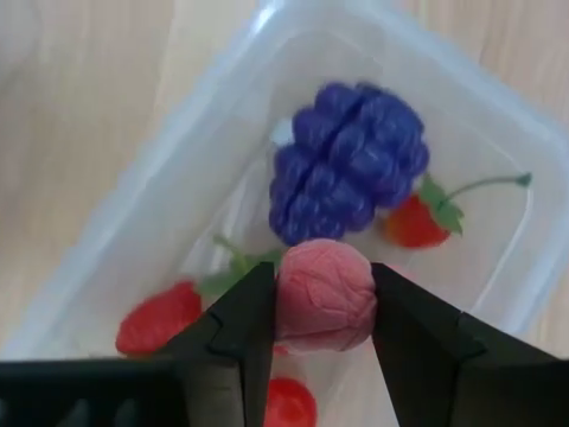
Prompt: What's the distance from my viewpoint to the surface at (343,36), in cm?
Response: About 17.2 cm.

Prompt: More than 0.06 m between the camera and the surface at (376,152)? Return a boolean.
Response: True

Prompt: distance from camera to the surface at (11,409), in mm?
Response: About 36 mm.

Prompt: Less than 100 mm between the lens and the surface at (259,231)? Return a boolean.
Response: False

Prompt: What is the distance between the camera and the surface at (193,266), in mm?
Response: About 159 mm.

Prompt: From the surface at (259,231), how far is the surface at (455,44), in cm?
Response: About 12.5 cm.

